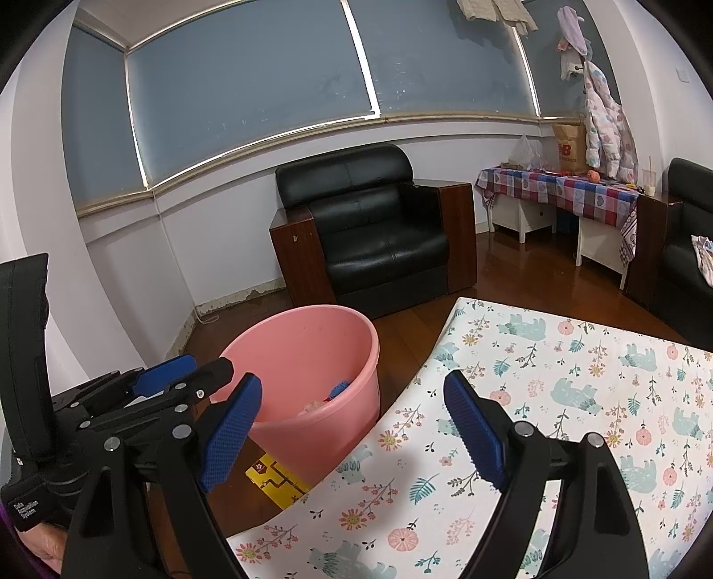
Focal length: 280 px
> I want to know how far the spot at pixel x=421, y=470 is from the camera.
0.20 m
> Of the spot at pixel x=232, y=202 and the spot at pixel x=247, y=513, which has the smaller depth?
the spot at pixel x=247, y=513
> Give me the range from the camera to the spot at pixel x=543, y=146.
1.76 m
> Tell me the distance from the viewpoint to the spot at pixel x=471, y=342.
0.32 m
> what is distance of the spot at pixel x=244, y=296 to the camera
1.84 m
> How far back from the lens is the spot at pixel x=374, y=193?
1.48 m
